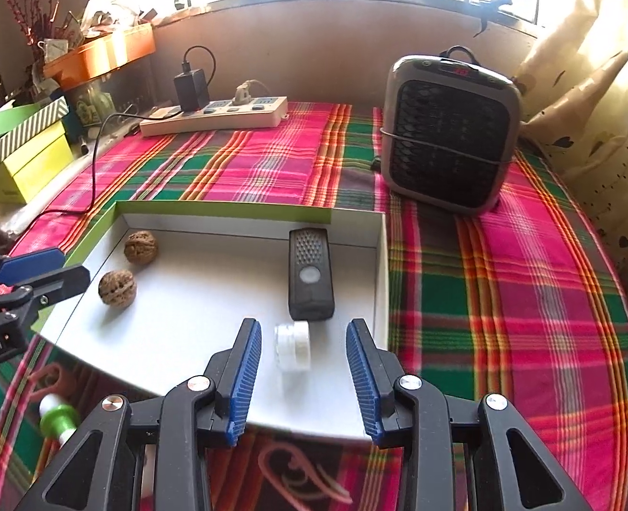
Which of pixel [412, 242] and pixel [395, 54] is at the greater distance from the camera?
Pixel [395, 54].
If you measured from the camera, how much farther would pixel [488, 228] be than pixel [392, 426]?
17.2 cm.
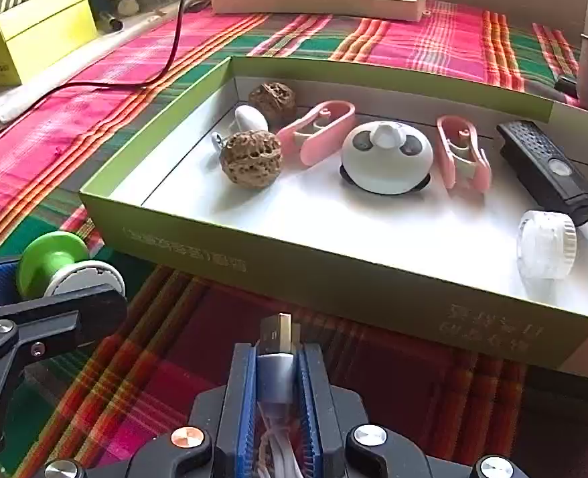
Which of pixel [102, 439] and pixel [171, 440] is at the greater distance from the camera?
Pixel [102, 439].
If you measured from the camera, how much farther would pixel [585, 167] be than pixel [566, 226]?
6.3 cm.
